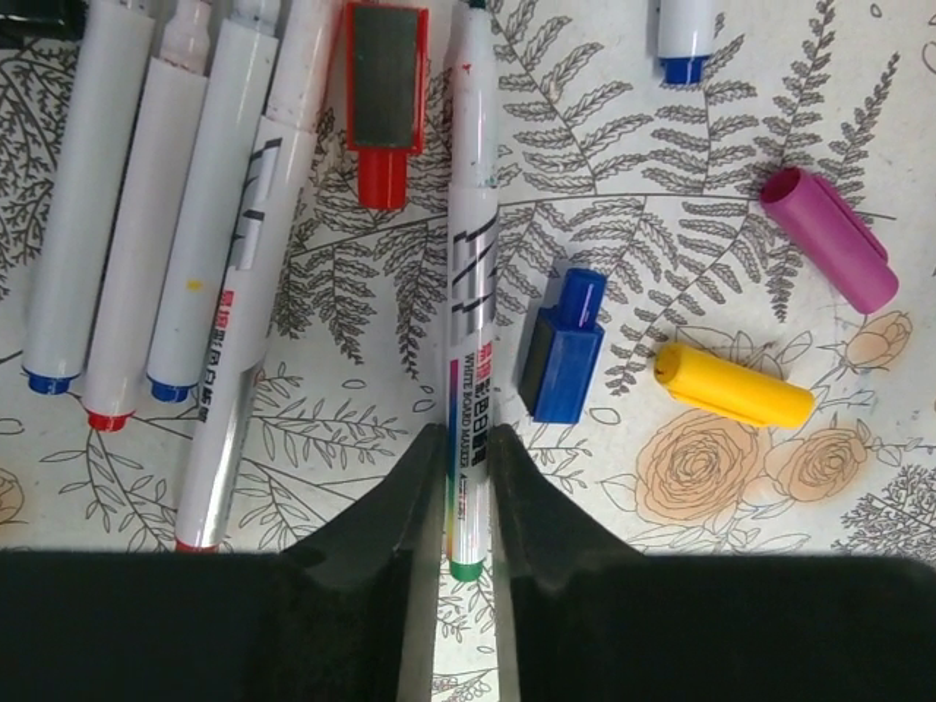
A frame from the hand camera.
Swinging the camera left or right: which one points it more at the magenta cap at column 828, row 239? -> Right.
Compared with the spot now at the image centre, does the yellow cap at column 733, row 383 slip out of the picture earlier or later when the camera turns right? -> Later.
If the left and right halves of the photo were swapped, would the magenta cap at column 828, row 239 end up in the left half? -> Yes.
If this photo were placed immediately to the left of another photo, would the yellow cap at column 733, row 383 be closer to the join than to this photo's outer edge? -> Yes.
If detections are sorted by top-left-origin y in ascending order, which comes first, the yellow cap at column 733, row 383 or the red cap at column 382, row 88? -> The red cap.
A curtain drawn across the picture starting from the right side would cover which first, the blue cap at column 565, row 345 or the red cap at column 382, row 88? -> The blue cap.
